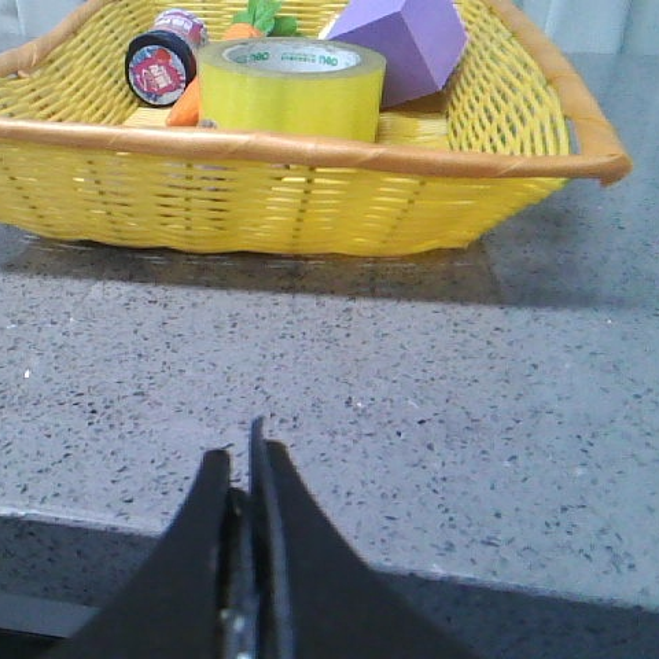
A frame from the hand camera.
claw tip to the purple block at pixel (x=402, y=41) distance: 36.9 centimeters
the yellow basket at pixel (x=212, y=186) separation from fingertips: 16.9 centimeters
end effector tip to the small red-and-black roll at pixel (x=158, y=66) distance: 40.5 centimeters
vertical aim offset for the wide yellow tape at pixel (x=293, y=85), gripper frame: up 5.8 centimeters
